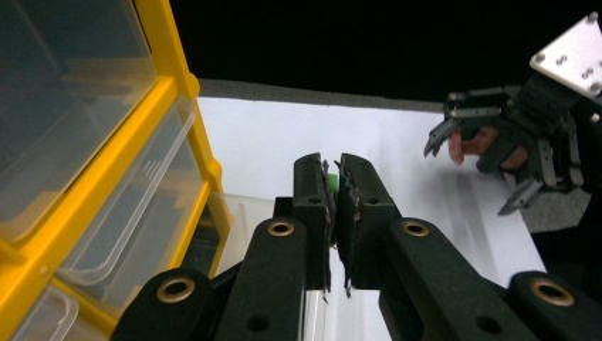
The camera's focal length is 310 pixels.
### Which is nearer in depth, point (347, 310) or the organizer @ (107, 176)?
The organizer @ (107, 176)

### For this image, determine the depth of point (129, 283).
About 0.172 m

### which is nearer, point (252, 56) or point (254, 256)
Point (254, 256)

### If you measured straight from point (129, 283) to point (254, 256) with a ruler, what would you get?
About 0.146 m

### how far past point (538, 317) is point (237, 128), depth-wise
About 0.431 m

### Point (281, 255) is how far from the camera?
About 0.064 m

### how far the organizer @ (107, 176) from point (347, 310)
About 0.249 m

